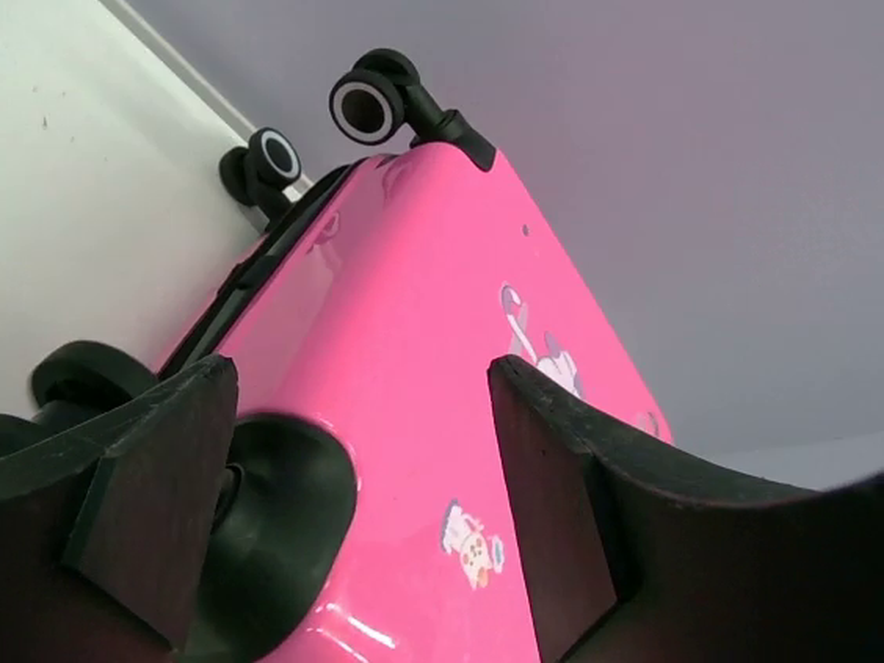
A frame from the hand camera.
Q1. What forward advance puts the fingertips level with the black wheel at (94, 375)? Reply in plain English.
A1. 0.9 inches along the approach axis.

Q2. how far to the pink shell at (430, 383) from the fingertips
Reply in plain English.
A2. About 5.1 inches from the pink shell at (430, 383).

